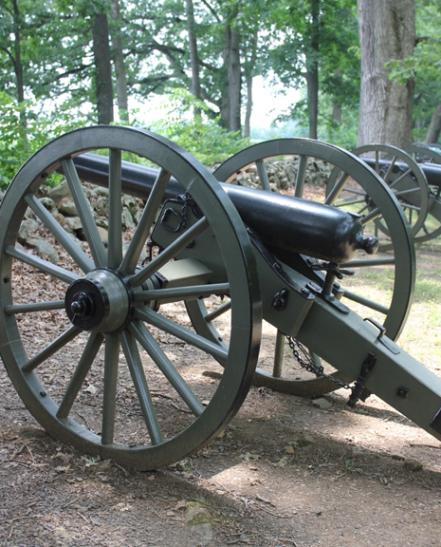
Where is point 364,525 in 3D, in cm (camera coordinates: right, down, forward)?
(56, 98, 231)

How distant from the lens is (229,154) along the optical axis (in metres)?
12.6

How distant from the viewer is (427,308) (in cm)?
584

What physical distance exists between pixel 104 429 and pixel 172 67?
29.4 metres

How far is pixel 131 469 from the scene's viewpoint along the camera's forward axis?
259 centimetres

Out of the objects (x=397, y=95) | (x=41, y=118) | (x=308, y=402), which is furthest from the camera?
(x=397, y=95)

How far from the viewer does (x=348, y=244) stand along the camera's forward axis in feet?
8.53

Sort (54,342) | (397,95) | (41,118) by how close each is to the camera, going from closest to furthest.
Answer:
(54,342)
(41,118)
(397,95)

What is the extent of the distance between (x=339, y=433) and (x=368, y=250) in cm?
110

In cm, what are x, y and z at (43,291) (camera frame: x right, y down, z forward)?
(-158, 16, 524)

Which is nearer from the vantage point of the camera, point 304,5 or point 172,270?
point 172,270

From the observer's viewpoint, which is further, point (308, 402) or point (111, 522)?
point (308, 402)

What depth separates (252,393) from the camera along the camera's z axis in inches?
144

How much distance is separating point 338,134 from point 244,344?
30497 millimetres

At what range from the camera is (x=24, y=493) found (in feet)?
7.92

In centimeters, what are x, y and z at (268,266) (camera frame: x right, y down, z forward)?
(22, -3, 270)

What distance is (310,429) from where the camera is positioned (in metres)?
3.20

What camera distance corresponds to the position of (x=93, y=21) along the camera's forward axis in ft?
44.7

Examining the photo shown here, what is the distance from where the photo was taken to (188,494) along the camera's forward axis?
8.09 feet

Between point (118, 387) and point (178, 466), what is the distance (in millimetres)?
1017

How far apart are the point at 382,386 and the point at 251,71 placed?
84.0ft

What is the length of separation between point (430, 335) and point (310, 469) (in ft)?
8.54

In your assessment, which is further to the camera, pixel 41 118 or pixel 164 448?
pixel 41 118
